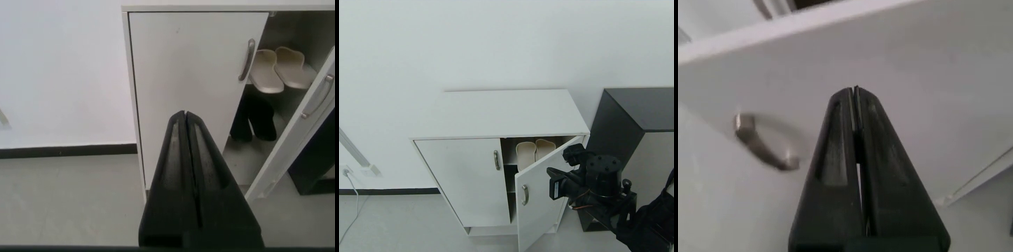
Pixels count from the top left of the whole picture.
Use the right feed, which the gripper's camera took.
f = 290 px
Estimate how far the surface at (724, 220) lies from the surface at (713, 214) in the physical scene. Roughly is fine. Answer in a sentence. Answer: The distance is about 46mm.
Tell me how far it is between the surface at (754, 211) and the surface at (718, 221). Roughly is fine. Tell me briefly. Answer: Around 117mm, point to point.
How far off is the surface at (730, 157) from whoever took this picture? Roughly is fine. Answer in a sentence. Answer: That's 951mm.
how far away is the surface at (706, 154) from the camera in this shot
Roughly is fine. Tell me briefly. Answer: 972mm from the camera.
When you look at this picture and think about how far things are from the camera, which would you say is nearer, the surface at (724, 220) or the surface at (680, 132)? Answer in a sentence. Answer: The surface at (724, 220) is nearer.
